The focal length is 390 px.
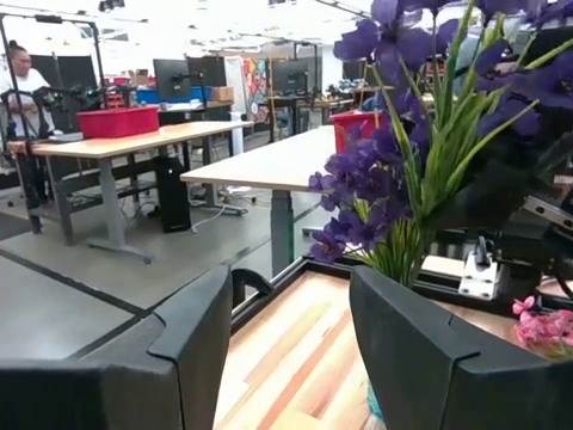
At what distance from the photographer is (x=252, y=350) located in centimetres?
56.3

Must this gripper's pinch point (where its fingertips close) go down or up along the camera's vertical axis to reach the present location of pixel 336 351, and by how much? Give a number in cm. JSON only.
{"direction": "down", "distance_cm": 17.7}

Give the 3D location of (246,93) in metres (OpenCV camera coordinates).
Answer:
(-0.552, -1.651, 5.264)

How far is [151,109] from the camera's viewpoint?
3171 mm

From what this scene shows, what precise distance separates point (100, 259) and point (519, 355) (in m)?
3.150

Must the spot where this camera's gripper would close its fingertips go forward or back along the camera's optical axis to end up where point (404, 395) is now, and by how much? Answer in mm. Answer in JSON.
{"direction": "back", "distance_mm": 33}

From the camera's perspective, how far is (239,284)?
706mm

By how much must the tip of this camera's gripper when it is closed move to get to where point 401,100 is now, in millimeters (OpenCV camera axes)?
(75, -97, 159)

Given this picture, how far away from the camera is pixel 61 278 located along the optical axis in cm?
256.5

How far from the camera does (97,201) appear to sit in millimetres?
3248

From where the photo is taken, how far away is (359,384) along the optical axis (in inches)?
19.76

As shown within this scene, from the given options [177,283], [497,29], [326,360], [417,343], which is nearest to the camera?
[417,343]

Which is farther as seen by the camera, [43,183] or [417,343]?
[43,183]

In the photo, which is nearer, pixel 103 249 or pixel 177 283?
pixel 177 283

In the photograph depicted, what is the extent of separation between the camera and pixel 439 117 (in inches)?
10.43

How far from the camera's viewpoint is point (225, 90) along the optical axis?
5019 millimetres

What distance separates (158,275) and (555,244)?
2.560 m

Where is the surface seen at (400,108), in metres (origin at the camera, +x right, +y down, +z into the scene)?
(0.078, -0.073, 0.272)

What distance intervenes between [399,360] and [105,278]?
280.4 cm

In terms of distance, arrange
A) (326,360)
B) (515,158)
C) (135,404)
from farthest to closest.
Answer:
(326,360)
(515,158)
(135,404)

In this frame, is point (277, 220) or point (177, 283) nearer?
point (277, 220)

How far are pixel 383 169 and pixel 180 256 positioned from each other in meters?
2.741

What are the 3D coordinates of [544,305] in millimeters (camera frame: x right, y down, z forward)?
(408, 143, 635)

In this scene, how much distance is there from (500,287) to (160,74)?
4.057 m

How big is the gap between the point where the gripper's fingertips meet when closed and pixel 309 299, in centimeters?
60.1

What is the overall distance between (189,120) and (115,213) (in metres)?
1.779

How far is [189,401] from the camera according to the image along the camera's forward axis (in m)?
0.061
